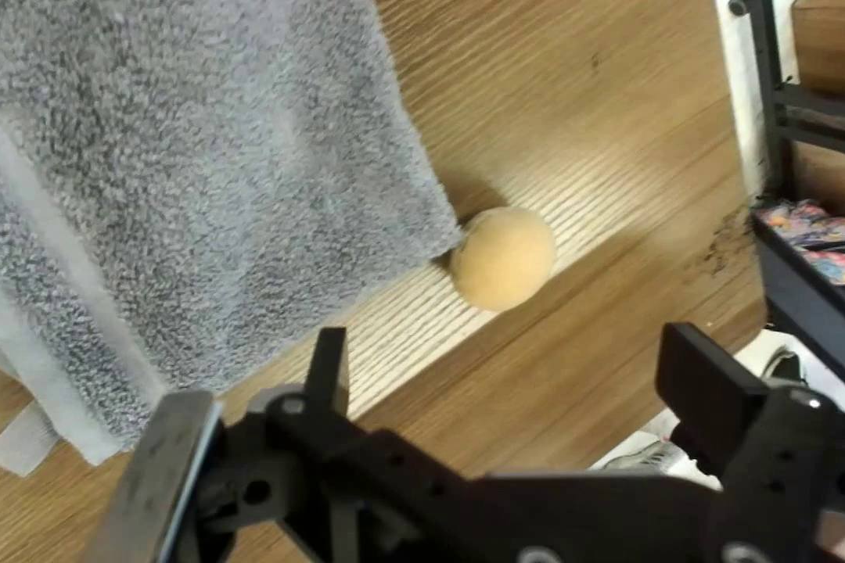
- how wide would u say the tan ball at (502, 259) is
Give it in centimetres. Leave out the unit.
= 5.1
